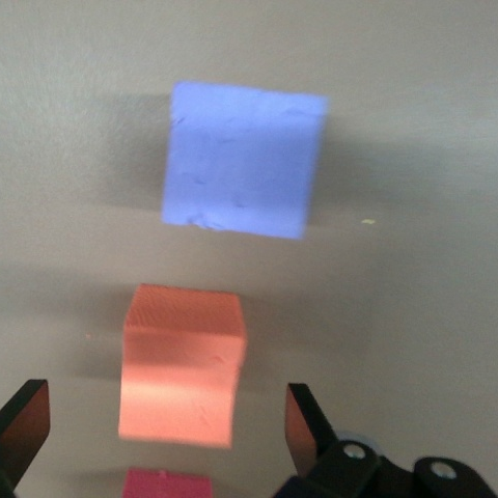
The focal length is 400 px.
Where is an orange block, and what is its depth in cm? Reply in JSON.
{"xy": [182, 364], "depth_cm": 19.5}
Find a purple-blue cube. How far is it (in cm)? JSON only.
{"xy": [244, 161], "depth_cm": 16.8}
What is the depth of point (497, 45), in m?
0.20
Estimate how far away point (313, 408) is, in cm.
12.8
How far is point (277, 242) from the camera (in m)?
0.24
